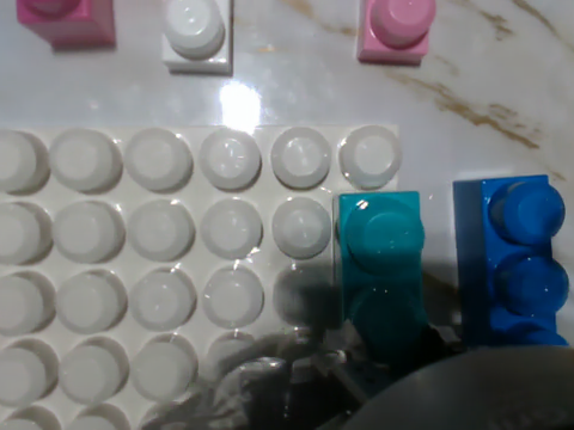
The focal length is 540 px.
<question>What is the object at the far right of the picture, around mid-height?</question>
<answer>A blue toy brick</answer>
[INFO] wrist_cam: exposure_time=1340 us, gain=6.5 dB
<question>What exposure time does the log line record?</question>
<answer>1340 us</answer>
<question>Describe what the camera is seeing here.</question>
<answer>A studded baseplate and several colorful toy bricks are on a shiny, marbled surface. One of the bricks is over the edge of the baseplate, beside a dark gripper that reaches in from the bottom. The other bricks lie loose around the plate.</answer>
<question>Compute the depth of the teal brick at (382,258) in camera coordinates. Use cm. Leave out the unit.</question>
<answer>19.3</answer>
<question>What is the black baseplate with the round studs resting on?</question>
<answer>The baseplate is actually white, and it's resting on a pale, shiny surface with brown marbled veins.</answer>
